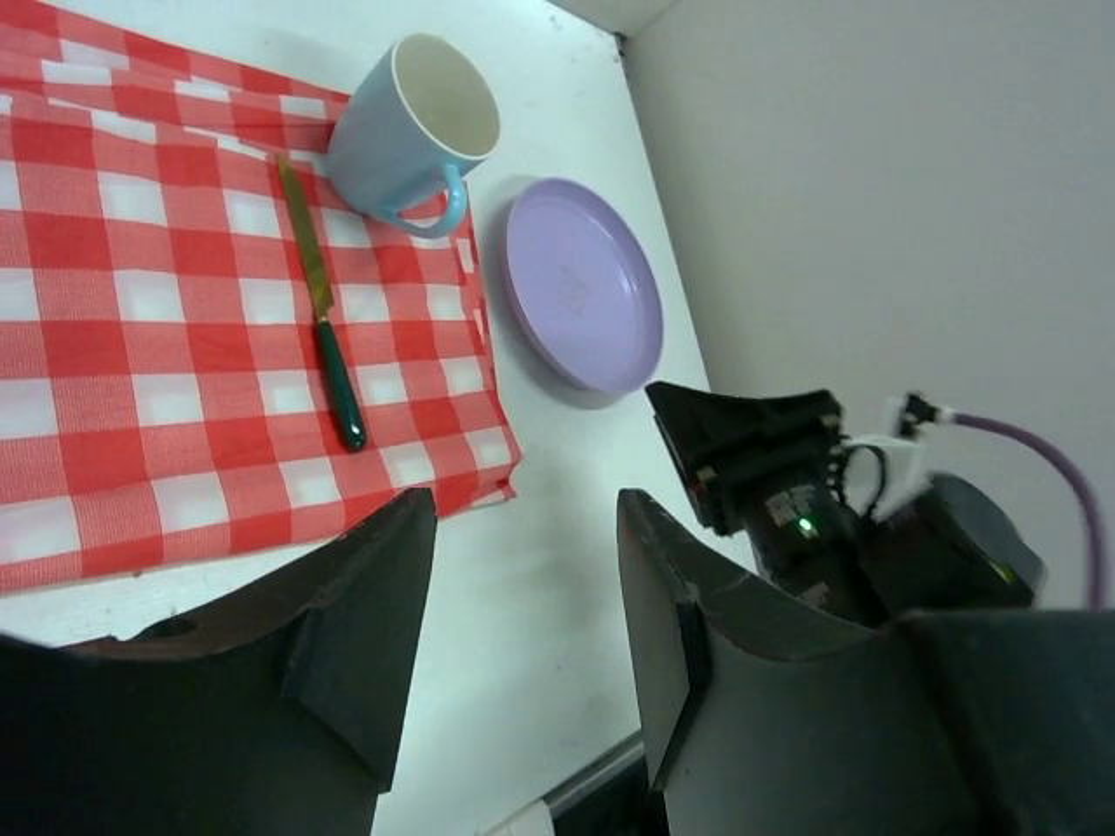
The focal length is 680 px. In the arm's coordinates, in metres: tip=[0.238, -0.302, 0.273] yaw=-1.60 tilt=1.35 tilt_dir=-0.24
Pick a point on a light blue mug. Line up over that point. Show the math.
Light blue mug: pixel (415, 129)
Where the gripper would land: (176, 607)
Error right in the picture: about 0.048 m
Error up in the picture: about 0.259 m
Picture right, in the arm's axes = (cos(yaw), sin(yaw)) = (cos(-1.60), sin(-1.60)) = (-0.029, -1.000)
Picture up, in the arm's axes = (-sin(yaw), cos(yaw)) = (1.000, -0.029)
Move = error right * picture right + error up * picture up = 0.048 * (-0.029, -1.000) + 0.259 * (1.000, -0.029) = (0.258, -0.056) m
Target = tip + move = (0.238, -0.302) + (0.258, -0.056) = (0.496, -0.358) m
Length of the move = sqrt(0.258^2 + (-0.056)^2) = 0.264 m
Lined up already (within 0.02 m)? 0.264 >= 0.02, so no
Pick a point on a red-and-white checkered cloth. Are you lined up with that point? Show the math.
Red-and-white checkered cloth: pixel (168, 436)
Where the gripper would land: (176, 607)
Error right in the picture: about -0.020 m
Error up in the picture: about 0.081 m
Picture right, in the arm's axes = (cos(yaw), sin(yaw)) = (cos(-1.60), sin(-1.60)) = (-0.029, -1.000)
Picture up, in the arm's axes = (-sin(yaw), cos(yaw)) = (1.000, -0.029)
Move = error right * picture right + error up * picture up = -0.020 * (-0.029, -1.000) + 0.081 * (1.000, -0.029) = (0.082, 0.018) m
Target = tip + move = (0.238, -0.302) + (0.082, 0.018) = (0.320, -0.284) m
Length of the move = sqrt(0.082^2 + 0.018^2) = 0.084 m
Lined up (within 0.02 m)? 0.084 >= 0.02, so no
